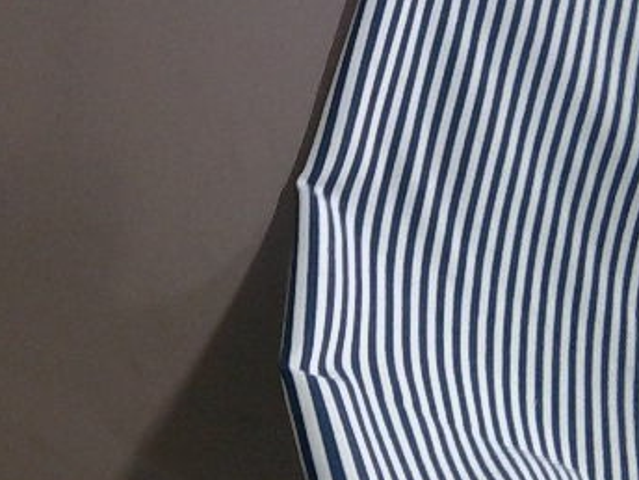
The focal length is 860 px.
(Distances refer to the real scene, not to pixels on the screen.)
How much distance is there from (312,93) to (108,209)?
7.7 cm

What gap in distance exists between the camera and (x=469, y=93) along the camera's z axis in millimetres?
317

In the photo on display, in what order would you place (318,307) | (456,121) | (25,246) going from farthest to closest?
(456,121) → (318,307) → (25,246)

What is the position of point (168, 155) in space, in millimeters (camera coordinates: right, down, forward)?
(-46, -26, 263)

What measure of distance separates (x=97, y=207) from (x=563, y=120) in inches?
6.98

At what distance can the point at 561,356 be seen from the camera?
1.066 feet

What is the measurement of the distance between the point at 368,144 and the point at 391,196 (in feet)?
0.065

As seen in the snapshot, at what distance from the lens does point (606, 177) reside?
0.333 meters

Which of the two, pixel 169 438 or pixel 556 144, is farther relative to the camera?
pixel 556 144

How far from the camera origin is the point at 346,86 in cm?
30.4

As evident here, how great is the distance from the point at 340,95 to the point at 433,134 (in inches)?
1.46

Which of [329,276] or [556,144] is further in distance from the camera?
[556,144]

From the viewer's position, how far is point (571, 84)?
32.9 cm

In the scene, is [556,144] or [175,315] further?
[556,144]

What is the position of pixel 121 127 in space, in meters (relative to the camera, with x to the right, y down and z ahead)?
(-0.059, -0.034, 0.260)

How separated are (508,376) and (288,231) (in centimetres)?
10.1

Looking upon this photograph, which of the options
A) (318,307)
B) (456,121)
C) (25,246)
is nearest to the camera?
(25,246)

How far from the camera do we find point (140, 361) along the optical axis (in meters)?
0.256

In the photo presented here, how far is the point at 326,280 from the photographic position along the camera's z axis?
0.281 m

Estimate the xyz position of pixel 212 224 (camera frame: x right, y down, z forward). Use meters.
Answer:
(-0.033, -0.005, 0.265)

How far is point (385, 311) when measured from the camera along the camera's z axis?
292 mm

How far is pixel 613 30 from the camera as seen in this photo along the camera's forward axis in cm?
33.8
